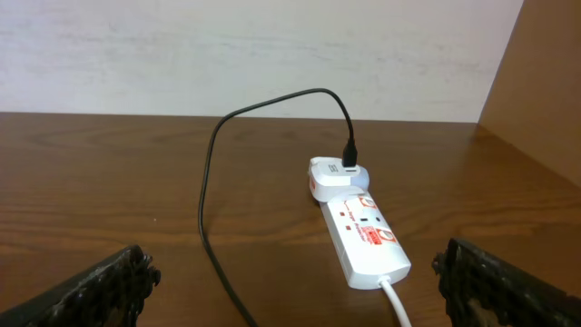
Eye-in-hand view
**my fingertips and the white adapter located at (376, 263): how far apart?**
Approximately 20 centimeters.

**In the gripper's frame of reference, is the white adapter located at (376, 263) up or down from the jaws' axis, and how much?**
13 centimeters down.

